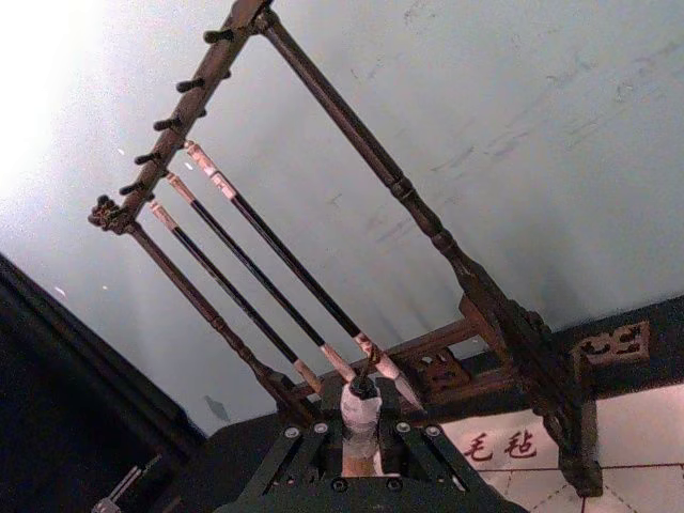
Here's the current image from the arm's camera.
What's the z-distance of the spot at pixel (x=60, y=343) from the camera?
around 89.0cm
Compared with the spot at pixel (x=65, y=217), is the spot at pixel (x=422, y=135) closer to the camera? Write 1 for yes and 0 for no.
1
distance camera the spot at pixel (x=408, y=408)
around 34.6cm
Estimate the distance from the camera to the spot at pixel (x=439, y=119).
around 32.6cm
